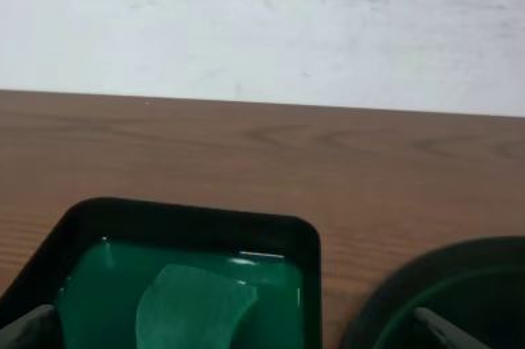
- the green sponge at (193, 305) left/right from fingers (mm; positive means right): -24
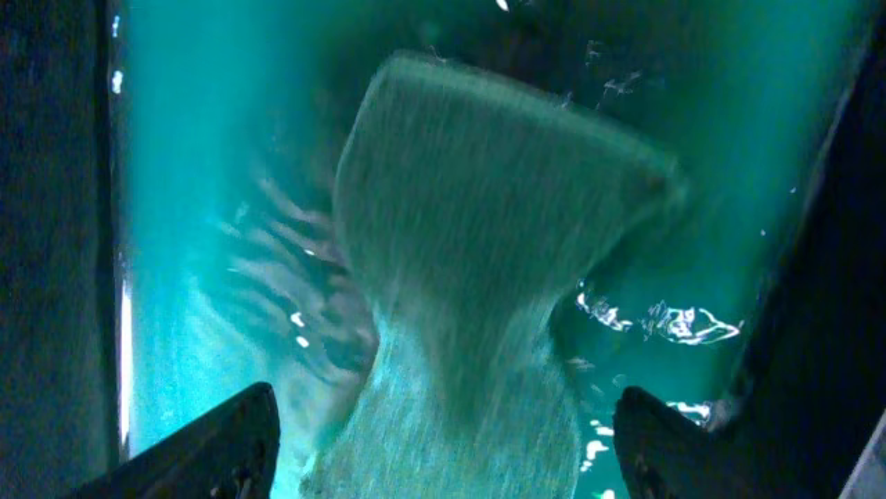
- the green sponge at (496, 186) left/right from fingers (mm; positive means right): +11
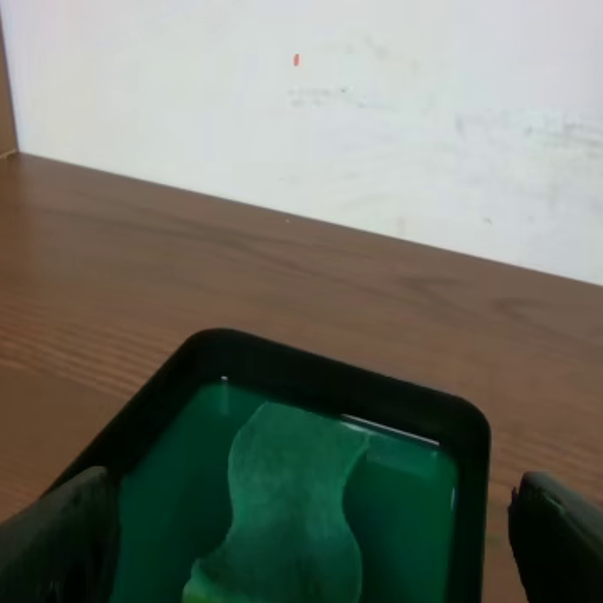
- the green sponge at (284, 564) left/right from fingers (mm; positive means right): -13
